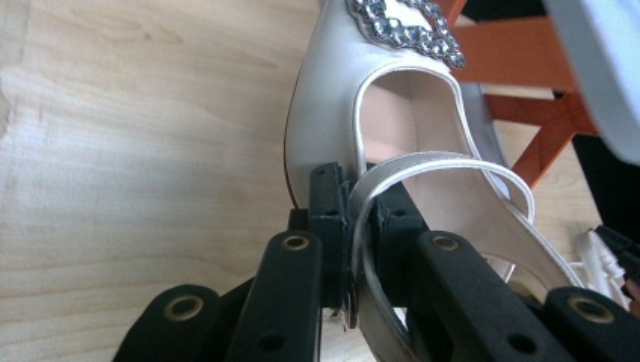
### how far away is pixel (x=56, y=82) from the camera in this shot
The depth is 0.179 metres.

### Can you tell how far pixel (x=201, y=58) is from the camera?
The camera is 0.233 metres from pixel (x=201, y=58).

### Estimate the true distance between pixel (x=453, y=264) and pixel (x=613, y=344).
Roughly 0.025 metres in a straight line.

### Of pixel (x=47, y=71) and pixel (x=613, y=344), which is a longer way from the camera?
I'd go with pixel (x=47, y=71).

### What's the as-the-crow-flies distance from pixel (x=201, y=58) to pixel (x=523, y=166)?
Best guess: 0.357 metres.

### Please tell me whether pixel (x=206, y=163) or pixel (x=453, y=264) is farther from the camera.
Pixel (x=206, y=163) is further away.

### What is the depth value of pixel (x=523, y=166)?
Close to 0.376 metres.

